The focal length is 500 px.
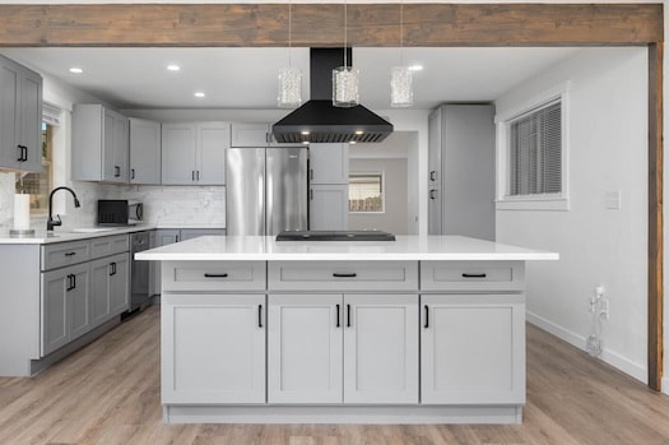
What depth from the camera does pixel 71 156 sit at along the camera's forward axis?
4.84 metres

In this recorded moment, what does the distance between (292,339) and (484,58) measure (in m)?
2.89

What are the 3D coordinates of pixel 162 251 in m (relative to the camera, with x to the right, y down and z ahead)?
(-0.86, 0.15, 2.43)

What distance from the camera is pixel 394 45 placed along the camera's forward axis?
305 centimetres

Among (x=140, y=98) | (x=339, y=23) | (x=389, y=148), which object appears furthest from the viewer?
(x=389, y=148)

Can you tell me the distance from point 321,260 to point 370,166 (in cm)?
811

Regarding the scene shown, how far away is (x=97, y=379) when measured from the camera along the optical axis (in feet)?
10.5

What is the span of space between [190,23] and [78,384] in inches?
93.5

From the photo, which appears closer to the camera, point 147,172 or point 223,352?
point 223,352

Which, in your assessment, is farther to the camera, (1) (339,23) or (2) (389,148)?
(2) (389,148)

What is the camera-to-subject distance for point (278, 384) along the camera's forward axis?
2.56 metres

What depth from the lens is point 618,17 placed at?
3.10 metres

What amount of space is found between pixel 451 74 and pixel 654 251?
2.30 metres

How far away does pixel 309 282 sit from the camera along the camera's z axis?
102 inches

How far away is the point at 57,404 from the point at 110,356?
0.94 m

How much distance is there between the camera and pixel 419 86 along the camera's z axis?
16.6ft

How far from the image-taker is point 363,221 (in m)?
10.4

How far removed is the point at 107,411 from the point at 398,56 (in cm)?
328

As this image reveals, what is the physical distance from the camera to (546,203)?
458cm

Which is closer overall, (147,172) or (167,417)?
(167,417)

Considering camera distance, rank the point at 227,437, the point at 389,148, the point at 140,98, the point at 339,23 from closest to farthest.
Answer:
the point at 227,437 → the point at 339,23 → the point at 140,98 → the point at 389,148

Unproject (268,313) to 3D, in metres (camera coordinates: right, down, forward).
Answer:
(-0.34, 0.47, 2.56)

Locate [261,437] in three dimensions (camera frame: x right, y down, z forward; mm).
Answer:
(-354, 1043, 2422)
